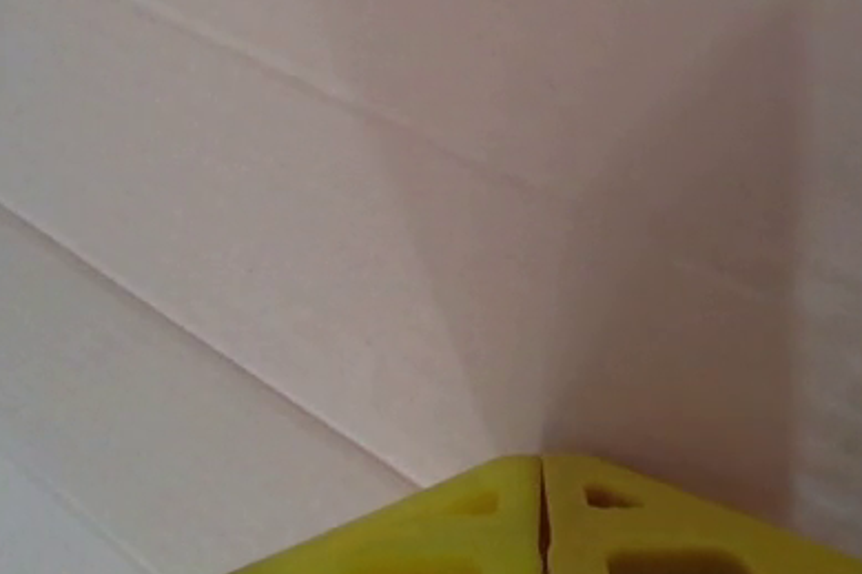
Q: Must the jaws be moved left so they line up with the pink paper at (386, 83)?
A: Yes.
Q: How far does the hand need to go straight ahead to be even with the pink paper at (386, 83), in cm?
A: 2.2
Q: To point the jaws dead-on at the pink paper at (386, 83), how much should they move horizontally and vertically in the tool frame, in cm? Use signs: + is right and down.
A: (-1.7, -4.0)
